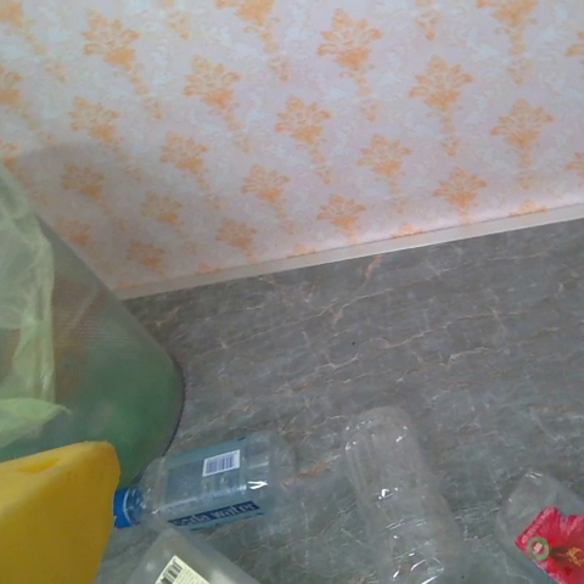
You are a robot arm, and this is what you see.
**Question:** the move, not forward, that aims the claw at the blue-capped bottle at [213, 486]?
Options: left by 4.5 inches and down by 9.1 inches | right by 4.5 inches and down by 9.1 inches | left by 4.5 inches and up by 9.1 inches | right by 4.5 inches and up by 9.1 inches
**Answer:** left by 4.5 inches and down by 9.1 inches

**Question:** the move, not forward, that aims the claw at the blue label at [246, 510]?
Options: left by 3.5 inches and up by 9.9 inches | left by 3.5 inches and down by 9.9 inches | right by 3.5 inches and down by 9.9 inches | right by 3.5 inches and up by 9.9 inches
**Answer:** left by 3.5 inches and down by 9.9 inches

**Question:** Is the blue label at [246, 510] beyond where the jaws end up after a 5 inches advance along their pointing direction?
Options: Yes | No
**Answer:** Yes

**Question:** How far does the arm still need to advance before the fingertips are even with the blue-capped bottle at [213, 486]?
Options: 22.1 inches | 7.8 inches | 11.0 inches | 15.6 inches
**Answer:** 7.8 inches

